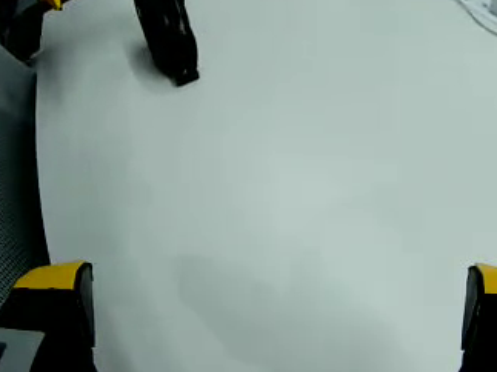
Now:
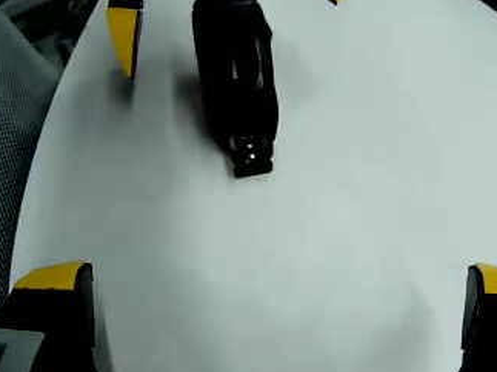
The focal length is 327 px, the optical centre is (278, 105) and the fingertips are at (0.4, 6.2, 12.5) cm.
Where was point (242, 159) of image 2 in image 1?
[183, 77]
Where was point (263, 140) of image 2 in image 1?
[194, 63]
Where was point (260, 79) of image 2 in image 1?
[182, 25]
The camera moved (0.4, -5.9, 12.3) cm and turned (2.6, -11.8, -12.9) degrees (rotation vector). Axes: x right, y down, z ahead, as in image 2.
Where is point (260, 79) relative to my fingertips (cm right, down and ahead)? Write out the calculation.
Match in image 1: (182, 25)
Lens distortion: too large to triangulate
Depth ~ 18.8 cm
Right of the camera = (x - centre x) * depth / focal length = (260 - 278) * 18.8 / 327 = -1.0 cm
Down from the camera = (y - centre y) * depth / focal length = (79 - 105) * 18.8 / 327 = -1.5 cm
Offset = (right, down, depth) - fingertips = (-1.0, -1.5, 18.8) - (0.4, 6.2, 12.5) = (-1.4, -7.7, 6.3) cm
Between the fingers? no
